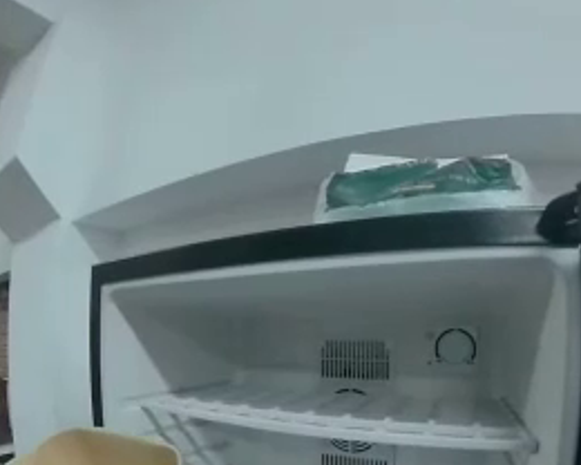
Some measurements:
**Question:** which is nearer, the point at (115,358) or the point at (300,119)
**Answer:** The point at (115,358)

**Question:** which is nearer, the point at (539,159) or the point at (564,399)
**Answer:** The point at (564,399)

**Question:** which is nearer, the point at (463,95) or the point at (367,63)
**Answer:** The point at (463,95)

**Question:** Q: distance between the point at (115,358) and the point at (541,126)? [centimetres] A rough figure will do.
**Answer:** 61 centimetres

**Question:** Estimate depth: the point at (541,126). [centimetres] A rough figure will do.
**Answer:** 43 centimetres

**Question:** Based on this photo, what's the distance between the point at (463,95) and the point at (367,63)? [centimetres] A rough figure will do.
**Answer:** 17 centimetres

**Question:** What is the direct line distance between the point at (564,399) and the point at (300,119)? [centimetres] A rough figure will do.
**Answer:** 54 centimetres

